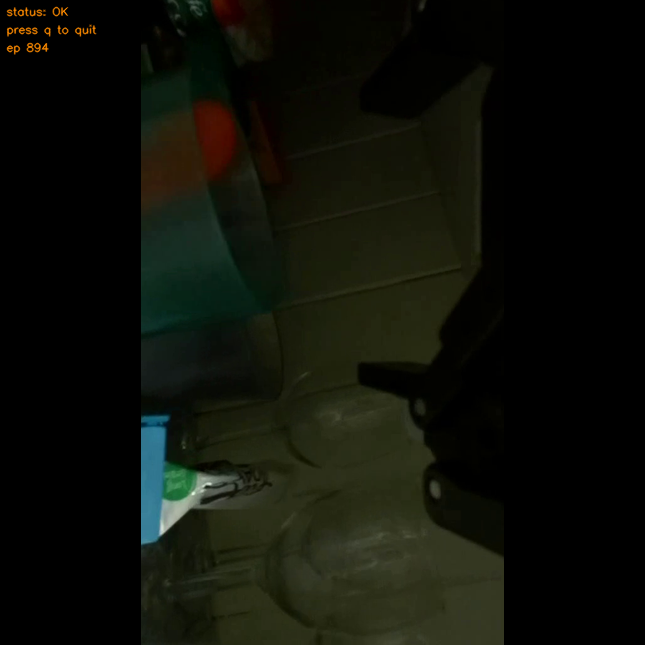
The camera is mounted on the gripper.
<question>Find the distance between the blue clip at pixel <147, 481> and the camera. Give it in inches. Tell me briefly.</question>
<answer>About 7.9 inches.</answer>
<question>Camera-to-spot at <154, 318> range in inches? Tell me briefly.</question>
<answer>About 6.1 inches from the camera.</answer>
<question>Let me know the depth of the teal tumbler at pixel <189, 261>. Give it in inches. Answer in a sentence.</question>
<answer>The camera is 5.4 inches from the teal tumbler at pixel <189, 261>.</answer>
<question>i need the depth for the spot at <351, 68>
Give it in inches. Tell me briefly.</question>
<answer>Approximately 19.3 inches.</answer>
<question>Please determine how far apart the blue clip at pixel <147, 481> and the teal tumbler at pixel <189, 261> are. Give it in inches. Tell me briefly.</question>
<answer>About 4.5 inches apart.</answer>
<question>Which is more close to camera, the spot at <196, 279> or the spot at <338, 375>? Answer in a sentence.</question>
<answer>Pretty sure it's the spot at <196, 279>.</answer>
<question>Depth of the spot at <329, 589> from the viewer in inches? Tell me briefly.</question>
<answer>9.7 inches, roughly.</answer>
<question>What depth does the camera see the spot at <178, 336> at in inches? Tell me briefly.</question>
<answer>11.5 inches from the camera.</answer>
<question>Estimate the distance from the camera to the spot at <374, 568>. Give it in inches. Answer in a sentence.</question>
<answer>It's 9.7 inches away.</answer>
